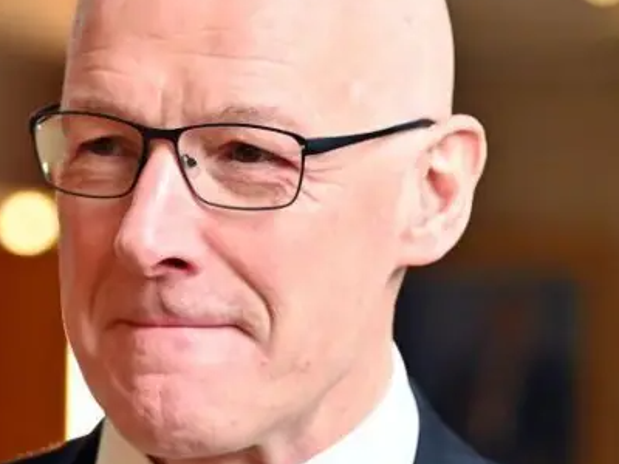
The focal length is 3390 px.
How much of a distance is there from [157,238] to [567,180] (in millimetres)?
2713

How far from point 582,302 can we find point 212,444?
263cm

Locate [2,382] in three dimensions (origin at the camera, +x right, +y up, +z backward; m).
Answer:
(-0.38, -0.18, -4.14)

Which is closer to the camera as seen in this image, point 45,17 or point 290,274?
point 290,274

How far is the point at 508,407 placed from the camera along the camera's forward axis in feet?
14.3

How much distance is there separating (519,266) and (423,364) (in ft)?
0.63

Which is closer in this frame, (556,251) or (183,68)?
(183,68)

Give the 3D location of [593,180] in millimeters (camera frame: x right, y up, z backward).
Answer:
(362, 66, -4330)

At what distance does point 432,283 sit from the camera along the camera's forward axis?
4.38 meters

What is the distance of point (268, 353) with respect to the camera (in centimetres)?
175

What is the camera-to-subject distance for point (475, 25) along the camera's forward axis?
4.21m

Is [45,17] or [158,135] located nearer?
[158,135]

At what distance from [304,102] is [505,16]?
2.51 m

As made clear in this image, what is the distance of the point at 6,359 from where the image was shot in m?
4.15

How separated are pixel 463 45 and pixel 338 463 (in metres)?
2.38

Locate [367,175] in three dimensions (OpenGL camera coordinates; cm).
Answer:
(3, 3, -178)

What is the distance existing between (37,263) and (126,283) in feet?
8.21

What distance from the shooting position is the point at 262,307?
5.70 feet

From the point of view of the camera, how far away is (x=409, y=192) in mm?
1854

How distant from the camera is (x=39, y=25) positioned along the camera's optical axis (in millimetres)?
4072

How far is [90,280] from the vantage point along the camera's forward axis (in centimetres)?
178
